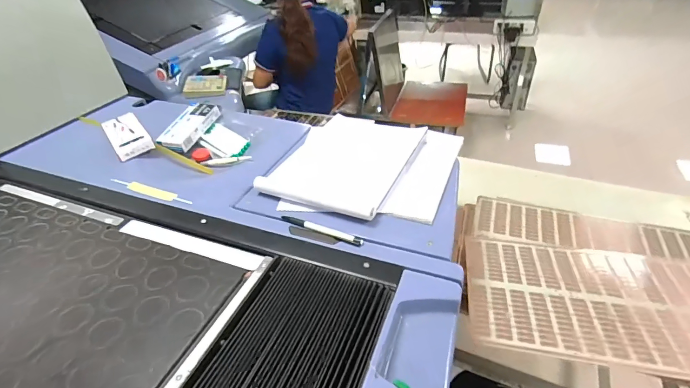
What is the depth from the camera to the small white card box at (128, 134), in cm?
81.3
